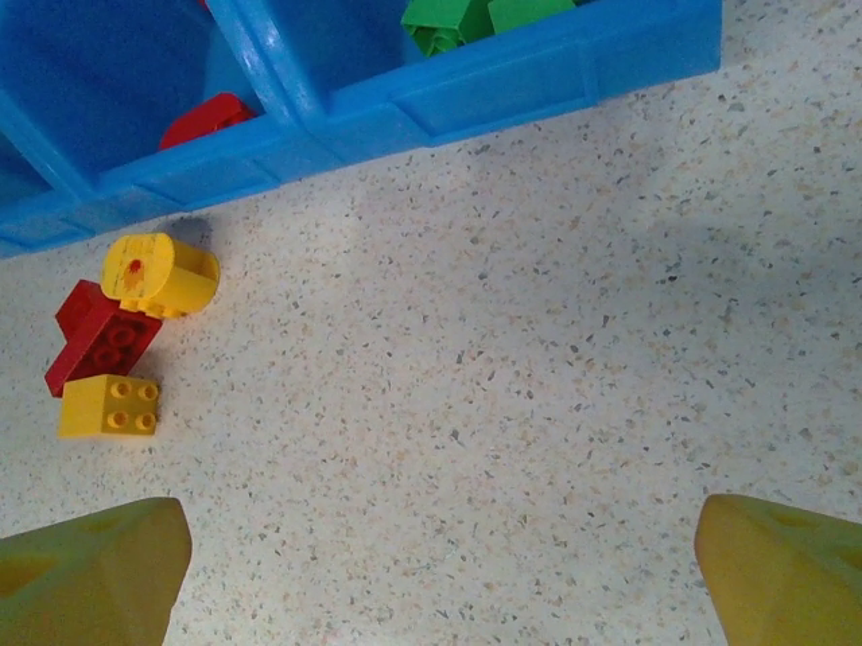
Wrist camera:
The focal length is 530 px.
[request] If a pan meant to centre the square yellow lego at x=108, y=404 went the right way but far too far, which edge of the view would the square yellow lego at x=108, y=404 drift toward, left or right?
[reply] right
[request] If I push the square yellow lego at x=108, y=404 from its left side, will it move away from the centre or toward the centre of the photo?
[reply] toward the centre
